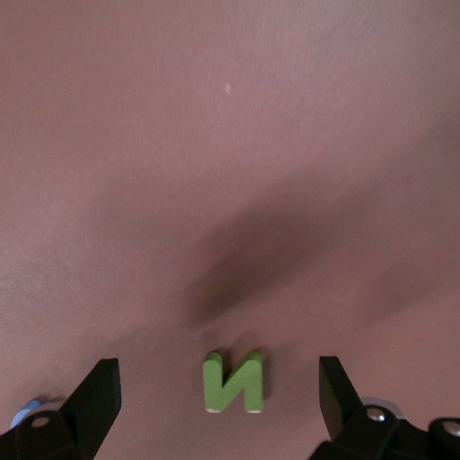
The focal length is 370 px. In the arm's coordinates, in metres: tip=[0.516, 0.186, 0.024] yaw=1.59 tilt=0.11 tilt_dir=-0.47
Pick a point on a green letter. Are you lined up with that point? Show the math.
Green letter: at (244, 379)
Where the gripper would land: (225, 336)
Gap right in the picture ≈ 0.011 m
Gap up in the picture ≈ -0.021 m
Picture right, in the arm's axes = (cos(yaw), sin(yaw)) = (cos(1.59), sin(1.59)) = (-0.019, 1.000)
Picture up, in the arm's axes = (-sin(yaw), cos(yaw)) = (-1.000, -0.019)
Move = gap right × picture right + gap up × picture up = 0.011 × (-0.019, 1.000) + (-0.021) × (-1.000, -0.019) = (0.021, 0.011) m
Target = tip + move = (0.516, 0.186) + (0.021, 0.011) = (0.537, 0.197) m
Length of the move = √(0.021² + 0.011²) = 0.024 m
Lined up (within 0.02 m)? 0.024 ≥ 0.02, so no
